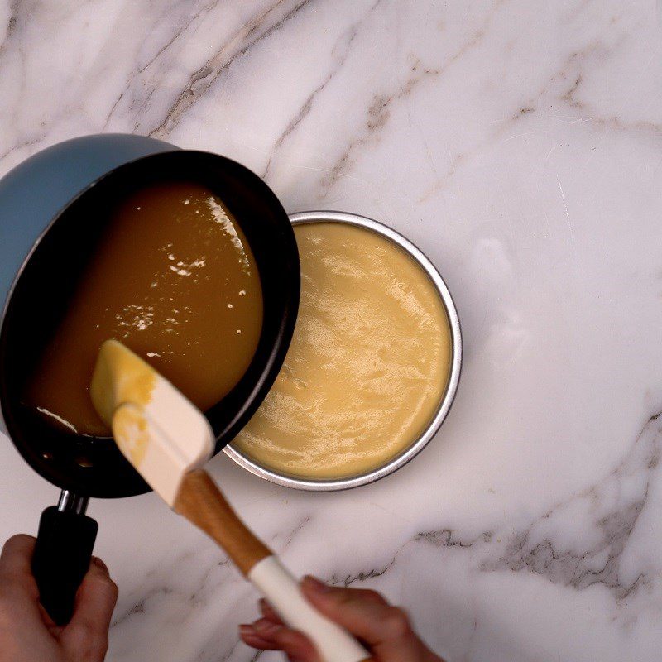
**Question:** the depth at the amber liquid in pan, in centimeters? Round it. Number only.
**Answer:** 66

**Question:** Looking at this photo, what's the depth of the pale yellow mousse, in centimeters? Round it. Number only.
**Answer:** 77

**Question:** From this vantage point, how far off is the white spatula head, in centimeters? Round it. Number only.
**Answer:** 63

**Question:** Can you tell how far the black handle grip is from the camera, in centimeters? Round it. Number only.
**Answer:** 68

**Question:** Okay, the wooden spatula handle at x=218, y=520 versus the spot at x=203, y=62: which one's closer to the camera?
**Answer:** wooden spatula handle at x=218, y=520

**Question:** Range to the spot at x=71, y=503, in centimeters? Round it. Number only.
**Answer:** 68

